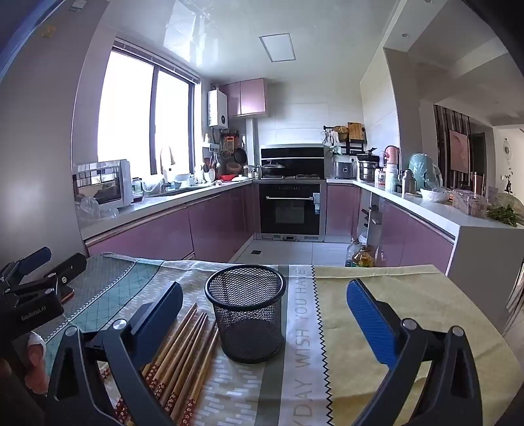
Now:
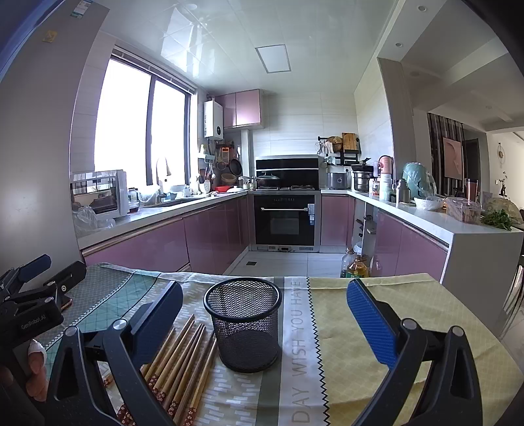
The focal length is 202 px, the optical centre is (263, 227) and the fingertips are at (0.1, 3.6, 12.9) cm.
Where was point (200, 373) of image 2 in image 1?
[201, 363]
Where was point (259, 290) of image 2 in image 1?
[263, 277]
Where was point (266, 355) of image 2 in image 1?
[268, 345]
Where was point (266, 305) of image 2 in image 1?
[270, 293]
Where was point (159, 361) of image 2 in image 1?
[160, 351]
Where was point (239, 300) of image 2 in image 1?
[242, 288]
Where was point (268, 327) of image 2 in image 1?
[271, 316]
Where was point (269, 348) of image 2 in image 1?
[272, 338]
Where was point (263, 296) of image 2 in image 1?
[266, 284]
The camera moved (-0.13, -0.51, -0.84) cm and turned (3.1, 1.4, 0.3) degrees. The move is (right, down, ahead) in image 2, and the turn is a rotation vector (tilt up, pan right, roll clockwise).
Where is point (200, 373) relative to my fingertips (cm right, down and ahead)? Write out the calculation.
Match in image 1: (201, 363)
Lens distortion: too large to triangulate
Depth by eye ≈ 19.8 cm
Right of the camera ≈ -8.0 cm
Down from the camera ≈ 18.6 cm
From the fingertips = (right, down, depth) - fingertips = (-8.0, 18.6, 19.8) - (0.1, 3.6, 12.9) = (-8.1, 15.0, 6.9) cm
Between the fingers? no
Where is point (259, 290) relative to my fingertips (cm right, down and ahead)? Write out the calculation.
Match in image 1: (263, 277)
Lens distortion: small
Without the rotation = (263, 277) rotated by (-3.1, -1.4, -0.3) degrees = (258, 289)
Shift in x = 258 - 259 = -1 px, too small to triangulate
Depth by eye ≈ 24.4 cm
Right of the camera ≈ -0.5 cm
Down from the camera ≈ 7.9 cm
From the fingertips = (right, down, depth) - fingertips = (-0.5, 7.9, 24.4) - (0.1, 3.6, 12.9) = (-0.6, 4.3, 11.5) cm
Between the fingers? no
